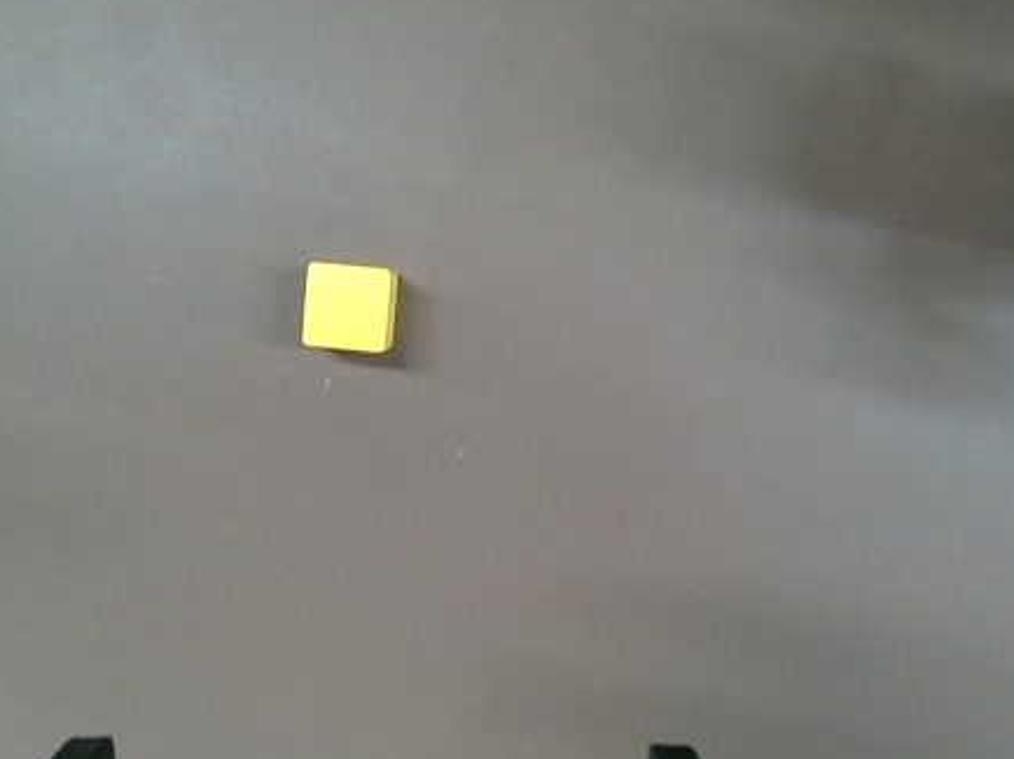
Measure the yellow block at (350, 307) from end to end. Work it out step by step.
Actual size ~ 5.2 cm
Endpoints: (304, 303), (392, 311)
Apparent size = sqrt((392 - 304)**2 + (311 - 303)**2) = 88 px
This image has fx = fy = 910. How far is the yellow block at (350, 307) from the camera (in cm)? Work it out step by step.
Distance from the camera = focal length * actual size / apparent size = 910 * 5.2 / 88 = 53.8 cm
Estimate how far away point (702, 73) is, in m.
0.555
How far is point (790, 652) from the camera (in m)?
0.607
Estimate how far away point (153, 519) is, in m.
0.608
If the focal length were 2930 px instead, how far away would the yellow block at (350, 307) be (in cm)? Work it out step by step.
Distance from the camera = focal length * actual size / apparent size = 2930 * 5.2 / 88 = 173.1 cm
